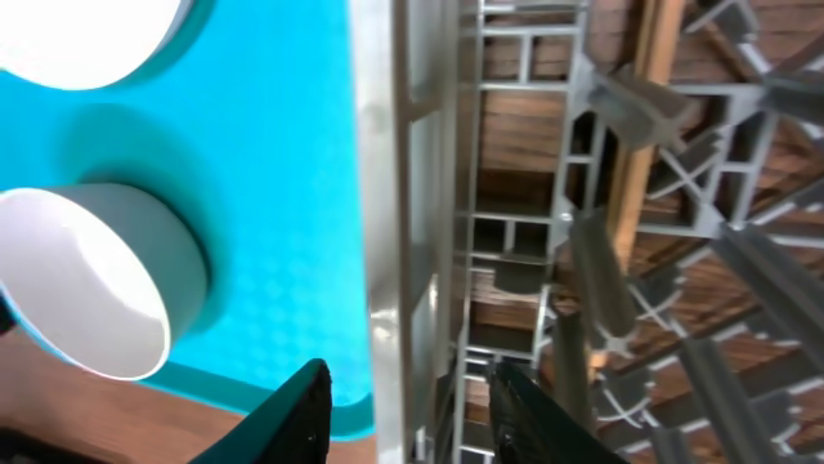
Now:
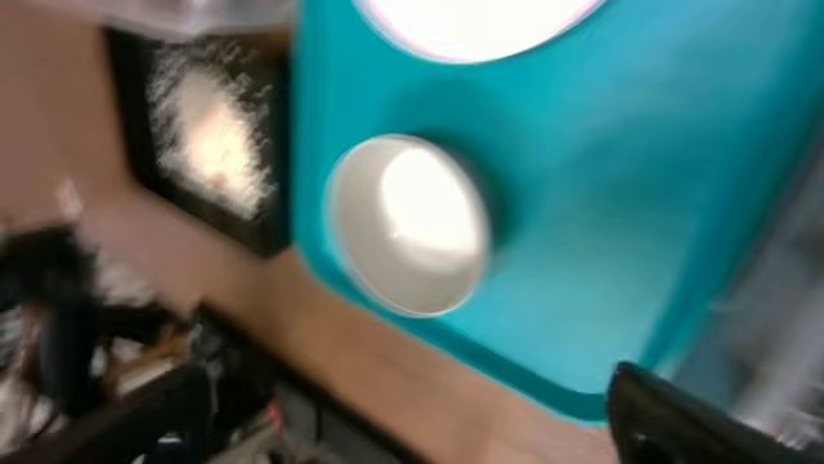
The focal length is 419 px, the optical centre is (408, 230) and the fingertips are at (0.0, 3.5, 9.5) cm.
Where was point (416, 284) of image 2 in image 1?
[122, 344]
